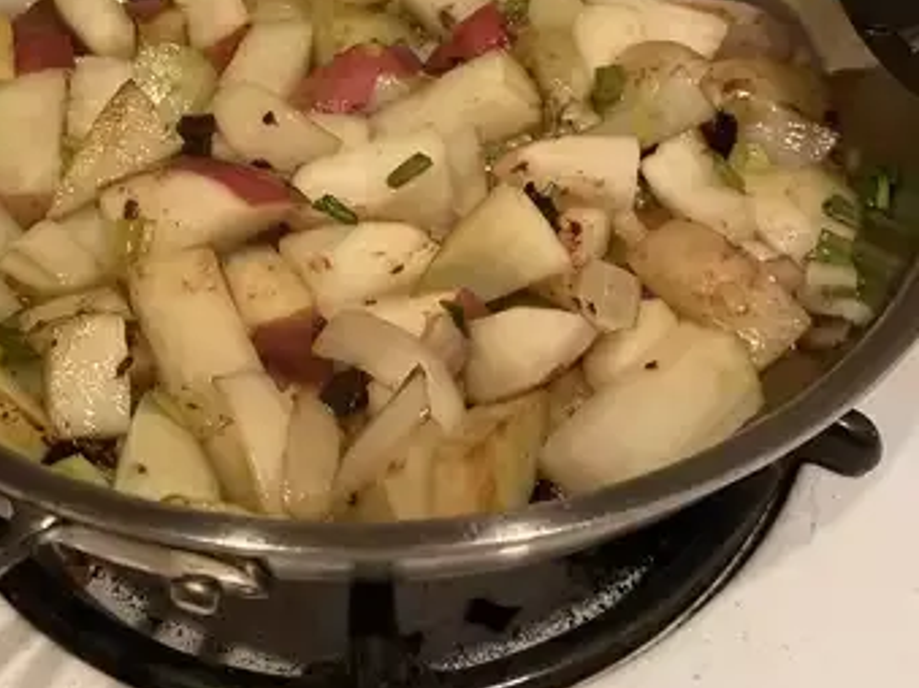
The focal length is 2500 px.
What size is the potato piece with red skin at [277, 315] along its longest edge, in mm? 41mm
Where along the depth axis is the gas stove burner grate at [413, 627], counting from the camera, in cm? 64.0cm
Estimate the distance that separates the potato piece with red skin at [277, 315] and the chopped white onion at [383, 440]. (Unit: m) 0.062m
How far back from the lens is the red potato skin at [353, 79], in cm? 75.4cm
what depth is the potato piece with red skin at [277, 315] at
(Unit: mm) 677mm
